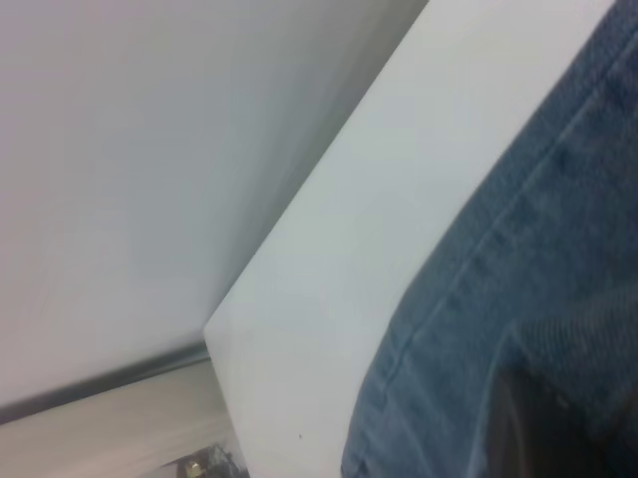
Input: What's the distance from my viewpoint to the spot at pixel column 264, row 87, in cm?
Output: 35.0
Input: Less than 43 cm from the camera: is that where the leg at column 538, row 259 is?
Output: yes
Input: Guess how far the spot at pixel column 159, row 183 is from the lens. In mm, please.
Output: 412
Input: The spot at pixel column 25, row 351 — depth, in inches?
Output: 26.0
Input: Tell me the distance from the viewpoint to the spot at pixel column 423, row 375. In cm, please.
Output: 36.0
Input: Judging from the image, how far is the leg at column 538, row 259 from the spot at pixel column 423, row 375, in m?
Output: 0.130
